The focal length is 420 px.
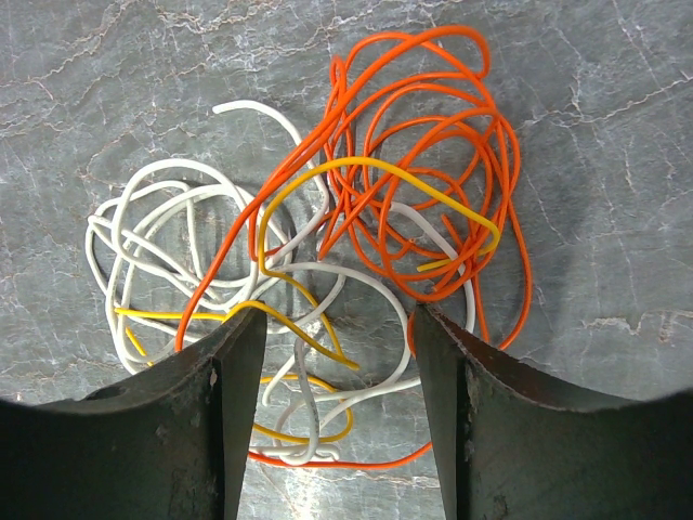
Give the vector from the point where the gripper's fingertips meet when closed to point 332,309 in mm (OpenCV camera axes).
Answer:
(-2, 1, 15)

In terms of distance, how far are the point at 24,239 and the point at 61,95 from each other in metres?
0.076

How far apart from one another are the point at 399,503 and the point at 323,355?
0.068 meters

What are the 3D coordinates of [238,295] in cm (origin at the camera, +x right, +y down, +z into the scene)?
(-4.4, 1.4, 17.5)

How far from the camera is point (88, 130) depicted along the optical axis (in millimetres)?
186

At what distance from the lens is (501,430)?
0.069m

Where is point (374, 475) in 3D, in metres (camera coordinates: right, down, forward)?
(0.012, 0.087, 0.172)

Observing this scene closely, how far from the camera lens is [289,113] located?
0.155 m

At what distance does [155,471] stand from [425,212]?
0.111m

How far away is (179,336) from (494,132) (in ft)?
0.460

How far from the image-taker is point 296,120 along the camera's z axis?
15.4 cm

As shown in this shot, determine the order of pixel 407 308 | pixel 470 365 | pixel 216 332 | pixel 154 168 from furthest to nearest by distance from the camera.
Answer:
pixel 154 168, pixel 407 308, pixel 216 332, pixel 470 365

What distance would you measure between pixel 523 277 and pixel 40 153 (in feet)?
0.713

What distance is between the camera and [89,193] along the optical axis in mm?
192

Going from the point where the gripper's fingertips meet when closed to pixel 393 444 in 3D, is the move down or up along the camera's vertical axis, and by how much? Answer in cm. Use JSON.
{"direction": "down", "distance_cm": 5.4}

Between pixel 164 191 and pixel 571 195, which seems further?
pixel 164 191

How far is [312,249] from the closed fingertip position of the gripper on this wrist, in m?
0.028

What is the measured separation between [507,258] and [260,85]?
0.108m

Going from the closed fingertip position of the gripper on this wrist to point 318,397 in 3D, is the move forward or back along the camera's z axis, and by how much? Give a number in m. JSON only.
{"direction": "forward", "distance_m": 0.022}

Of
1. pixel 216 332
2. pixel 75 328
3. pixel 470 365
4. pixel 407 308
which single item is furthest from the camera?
pixel 75 328

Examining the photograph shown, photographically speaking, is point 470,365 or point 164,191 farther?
point 164,191

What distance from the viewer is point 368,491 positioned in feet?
0.571

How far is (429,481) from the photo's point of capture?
164 mm

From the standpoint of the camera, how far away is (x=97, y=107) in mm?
182

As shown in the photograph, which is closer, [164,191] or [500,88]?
[500,88]

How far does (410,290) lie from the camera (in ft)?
0.487

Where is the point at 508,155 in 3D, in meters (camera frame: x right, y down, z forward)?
(0.052, -0.033, 0.133)
